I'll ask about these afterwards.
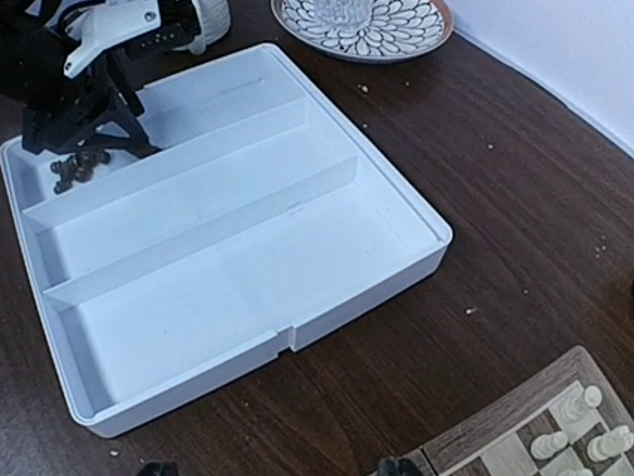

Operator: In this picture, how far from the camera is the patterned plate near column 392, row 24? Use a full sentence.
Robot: The camera sees the patterned plate near column 392, row 24 at a depth of 0.554 meters.
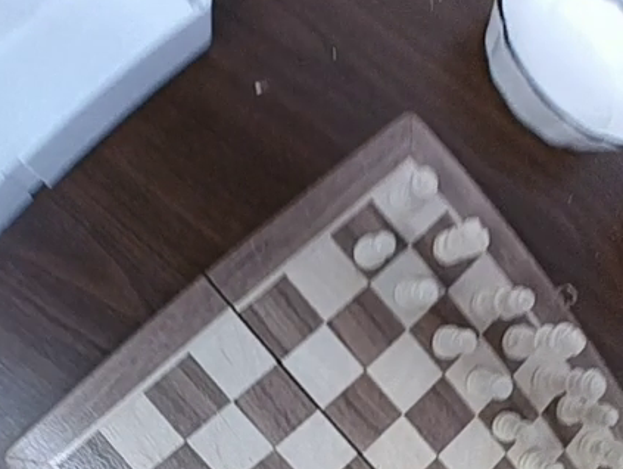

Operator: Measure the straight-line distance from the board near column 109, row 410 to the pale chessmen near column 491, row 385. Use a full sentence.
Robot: The 3D distance between the board near column 109, row 410 and the pale chessmen near column 491, row 385 comes to 0.191 meters.
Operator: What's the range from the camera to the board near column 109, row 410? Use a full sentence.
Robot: The camera is separated from the board near column 109, row 410 by 0.212 meters.
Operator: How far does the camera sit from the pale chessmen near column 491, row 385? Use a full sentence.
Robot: In this image, the depth of the pale chessmen near column 491, row 385 is roughly 0.241 meters.
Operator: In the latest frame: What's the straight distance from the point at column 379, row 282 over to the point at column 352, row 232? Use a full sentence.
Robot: Going straight from the point at column 379, row 282 to the point at column 352, row 232 covers 0.028 meters.
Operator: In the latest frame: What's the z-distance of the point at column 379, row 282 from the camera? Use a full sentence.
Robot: The point at column 379, row 282 sits 0.246 meters from the camera.
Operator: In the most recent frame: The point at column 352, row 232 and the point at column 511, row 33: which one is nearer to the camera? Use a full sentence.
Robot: For the point at column 352, row 232 versus the point at column 511, row 33, closer to the camera is the point at column 352, row 232.
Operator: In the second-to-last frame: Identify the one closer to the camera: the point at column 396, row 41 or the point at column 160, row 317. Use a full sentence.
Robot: In the comparison between the point at column 396, row 41 and the point at column 160, row 317, the closer to the camera is the point at column 160, row 317.
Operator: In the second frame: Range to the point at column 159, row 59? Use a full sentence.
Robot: The point at column 159, row 59 has a depth from the camera of 0.250 meters.
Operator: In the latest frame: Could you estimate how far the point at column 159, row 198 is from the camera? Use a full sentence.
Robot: The distance from the camera to the point at column 159, row 198 is 0.261 meters.
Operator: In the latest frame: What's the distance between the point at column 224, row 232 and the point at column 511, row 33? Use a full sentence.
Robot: distance from the point at column 224, row 232 to the point at column 511, row 33 is roughly 0.235 meters
